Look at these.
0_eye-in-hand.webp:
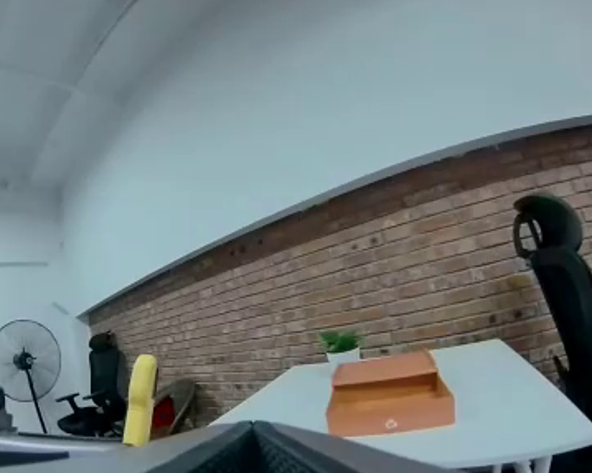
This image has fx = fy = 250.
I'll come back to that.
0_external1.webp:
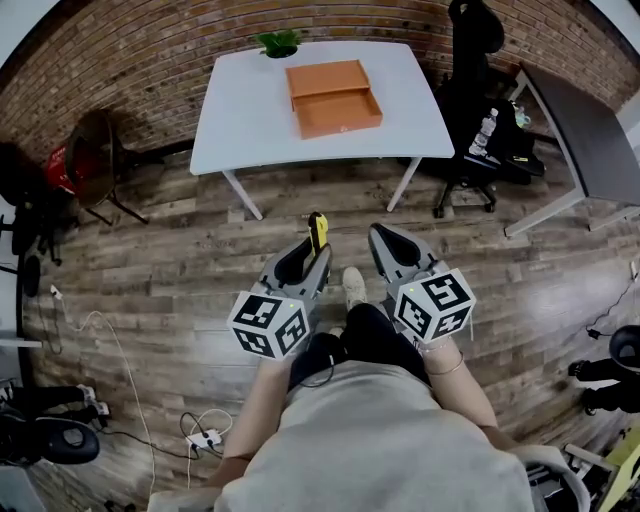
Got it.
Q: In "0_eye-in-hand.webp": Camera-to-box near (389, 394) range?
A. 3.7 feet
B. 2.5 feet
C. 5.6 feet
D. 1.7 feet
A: D
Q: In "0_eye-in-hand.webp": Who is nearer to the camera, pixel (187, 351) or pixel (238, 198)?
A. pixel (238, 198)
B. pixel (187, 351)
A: A
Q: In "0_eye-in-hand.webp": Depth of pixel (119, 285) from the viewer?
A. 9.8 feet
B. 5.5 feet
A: B
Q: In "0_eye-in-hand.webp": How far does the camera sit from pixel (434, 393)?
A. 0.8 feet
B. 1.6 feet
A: B
